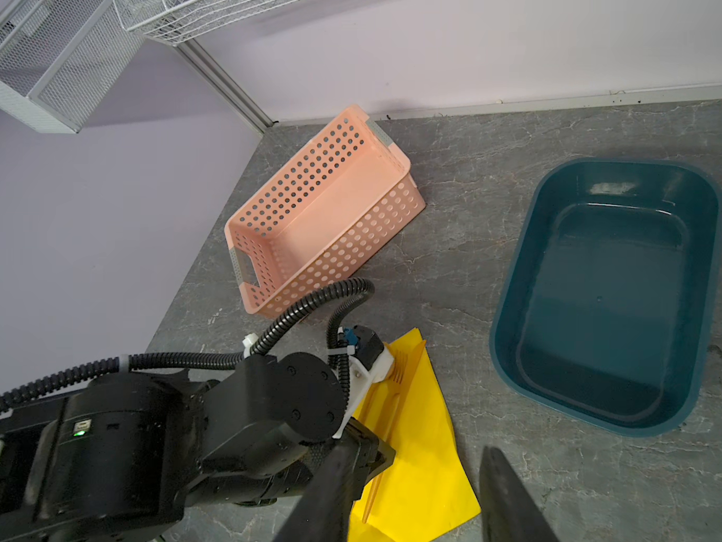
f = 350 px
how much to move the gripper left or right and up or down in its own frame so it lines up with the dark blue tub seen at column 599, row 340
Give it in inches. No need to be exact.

Right 8 in, then down 5 in.

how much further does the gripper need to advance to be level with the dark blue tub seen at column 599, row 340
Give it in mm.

About 226 mm.

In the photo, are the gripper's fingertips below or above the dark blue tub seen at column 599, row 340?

Below.

